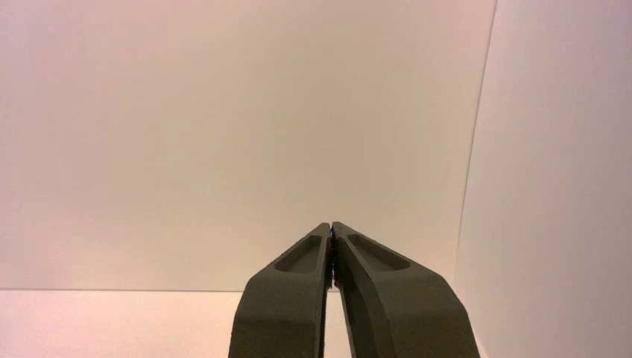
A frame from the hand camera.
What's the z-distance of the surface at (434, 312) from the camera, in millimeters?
Estimated at 70 mm.
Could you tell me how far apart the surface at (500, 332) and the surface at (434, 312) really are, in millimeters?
My estimate is 606 mm.
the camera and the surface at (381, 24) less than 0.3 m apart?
no
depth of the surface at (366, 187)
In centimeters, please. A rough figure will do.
Estimated at 59 cm.
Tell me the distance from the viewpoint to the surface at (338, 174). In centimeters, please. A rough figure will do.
The camera is 58 cm from the surface at (338, 174).
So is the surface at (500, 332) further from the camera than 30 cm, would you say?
yes
